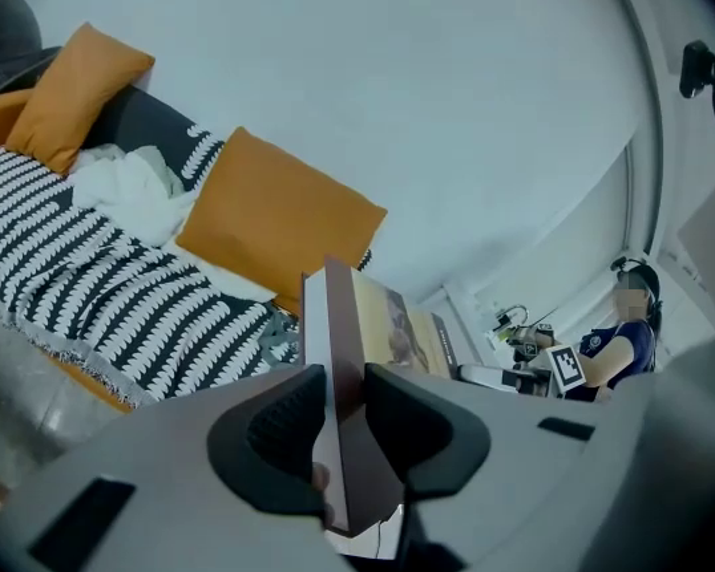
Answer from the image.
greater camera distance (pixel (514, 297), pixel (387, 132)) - pixel (514, 297)
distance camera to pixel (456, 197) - 72.8 centimetres
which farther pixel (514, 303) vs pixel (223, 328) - pixel (514, 303)
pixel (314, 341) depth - 12.0 centimetres
